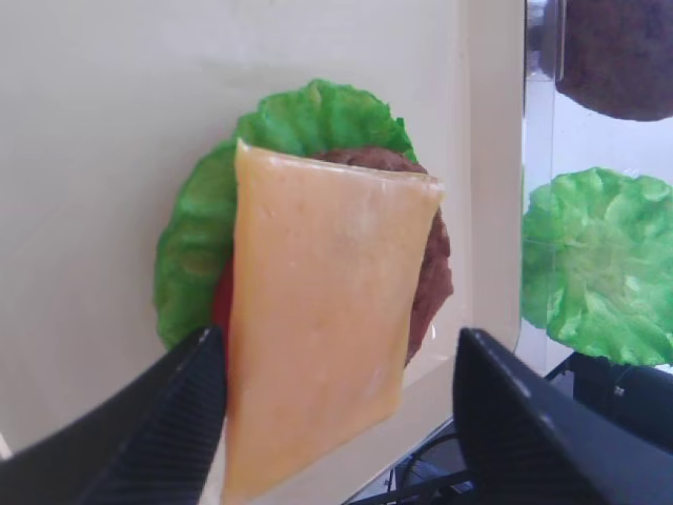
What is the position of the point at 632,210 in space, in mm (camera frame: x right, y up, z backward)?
(154, 10, -272)

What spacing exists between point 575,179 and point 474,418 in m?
0.220

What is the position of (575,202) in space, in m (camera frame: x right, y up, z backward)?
(0.134, 0.015, -0.292)

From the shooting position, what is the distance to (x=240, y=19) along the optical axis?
169 mm

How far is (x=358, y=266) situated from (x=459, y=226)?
0.475 feet

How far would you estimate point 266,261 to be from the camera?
4.63 inches

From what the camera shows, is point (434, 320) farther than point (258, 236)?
Yes

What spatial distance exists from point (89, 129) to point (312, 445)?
0.107 m

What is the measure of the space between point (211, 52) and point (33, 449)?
0.129 m

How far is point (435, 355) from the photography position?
28.0cm

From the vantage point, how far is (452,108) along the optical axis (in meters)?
0.247

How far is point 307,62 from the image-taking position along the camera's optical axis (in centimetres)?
18.9

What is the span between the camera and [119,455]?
68 mm

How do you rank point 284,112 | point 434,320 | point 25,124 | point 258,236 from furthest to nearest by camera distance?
point 434,320, point 284,112, point 25,124, point 258,236

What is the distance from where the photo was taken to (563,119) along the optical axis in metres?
0.324

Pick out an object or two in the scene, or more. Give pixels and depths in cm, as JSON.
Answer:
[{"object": "cheese", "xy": [321, 317], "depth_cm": 13.1}]

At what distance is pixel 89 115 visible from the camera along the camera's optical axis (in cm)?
14.6

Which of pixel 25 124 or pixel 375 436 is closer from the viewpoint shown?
pixel 25 124
